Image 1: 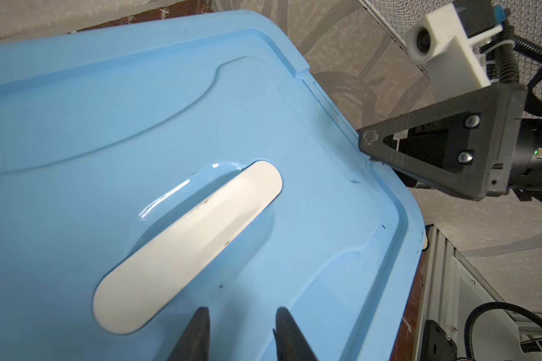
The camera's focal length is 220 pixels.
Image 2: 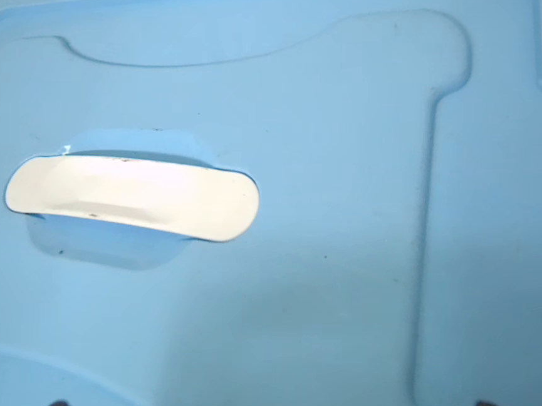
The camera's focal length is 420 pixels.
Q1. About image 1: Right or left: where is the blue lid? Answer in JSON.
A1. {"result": "left"}

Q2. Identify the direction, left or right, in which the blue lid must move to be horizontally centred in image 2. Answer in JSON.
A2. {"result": "left"}

